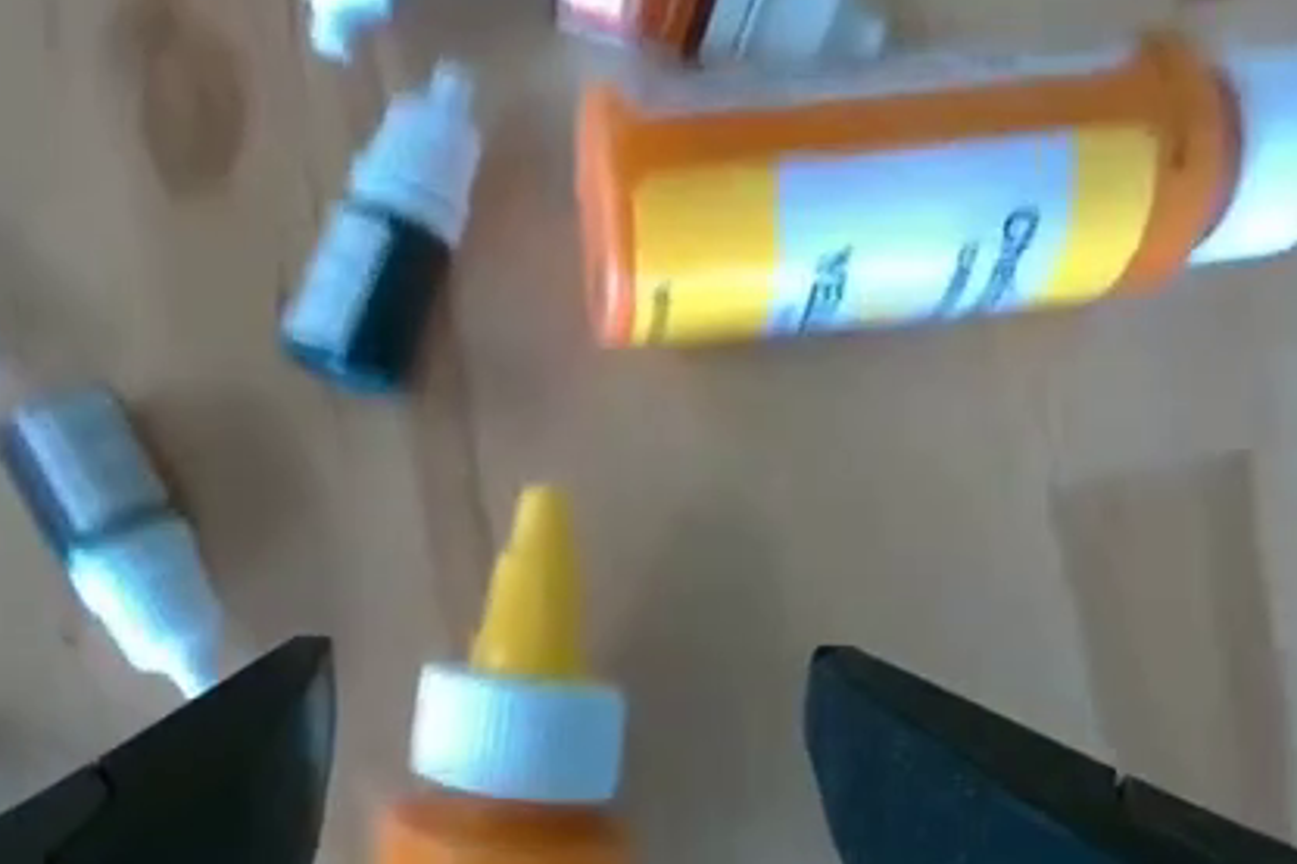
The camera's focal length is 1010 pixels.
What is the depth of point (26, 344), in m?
0.159
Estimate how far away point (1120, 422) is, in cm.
15.3
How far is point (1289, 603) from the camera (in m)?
0.151
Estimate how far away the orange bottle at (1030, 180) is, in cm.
12.7
